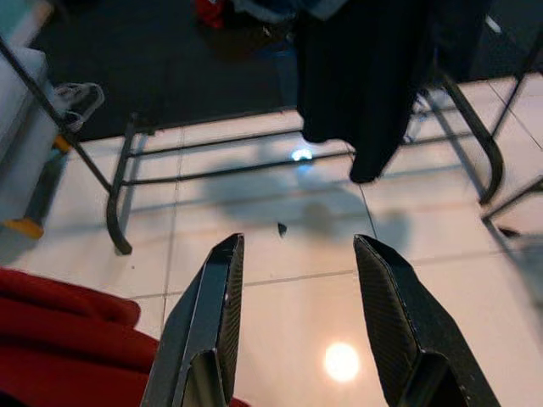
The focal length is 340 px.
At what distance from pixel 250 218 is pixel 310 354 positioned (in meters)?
0.42

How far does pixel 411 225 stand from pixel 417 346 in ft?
3.11

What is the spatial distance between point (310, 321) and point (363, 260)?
0.78m

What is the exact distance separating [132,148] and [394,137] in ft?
3.17

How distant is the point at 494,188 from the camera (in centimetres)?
89.0

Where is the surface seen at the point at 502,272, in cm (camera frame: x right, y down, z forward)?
(56.4, 18.1, 84.3)

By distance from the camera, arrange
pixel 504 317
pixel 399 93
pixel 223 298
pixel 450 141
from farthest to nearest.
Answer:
pixel 450 141, pixel 504 317, pixel 399 93, pixel 223 298

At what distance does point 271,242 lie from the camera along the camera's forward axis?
97.1cm

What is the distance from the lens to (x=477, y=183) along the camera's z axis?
998 millimetres

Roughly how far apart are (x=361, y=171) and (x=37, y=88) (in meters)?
0.70

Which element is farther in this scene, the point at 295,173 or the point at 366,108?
the point at 295,173

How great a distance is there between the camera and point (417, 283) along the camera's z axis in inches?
3.21

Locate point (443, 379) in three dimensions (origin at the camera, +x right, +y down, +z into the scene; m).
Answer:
(0.033, 0.035, 0.066)

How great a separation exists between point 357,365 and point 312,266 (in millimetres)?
255

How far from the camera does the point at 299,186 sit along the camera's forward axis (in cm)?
107.5

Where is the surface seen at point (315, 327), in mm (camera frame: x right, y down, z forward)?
(99, 307, 816)

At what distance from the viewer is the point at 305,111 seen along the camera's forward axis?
0.78m

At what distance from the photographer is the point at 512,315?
789 mm

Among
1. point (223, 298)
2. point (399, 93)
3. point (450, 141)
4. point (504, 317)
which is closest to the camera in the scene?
point (223, 298)

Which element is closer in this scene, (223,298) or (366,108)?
(223,298)

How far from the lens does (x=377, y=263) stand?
0.09 metres

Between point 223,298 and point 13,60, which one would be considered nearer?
point 223,298

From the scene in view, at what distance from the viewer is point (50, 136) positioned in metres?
1.07
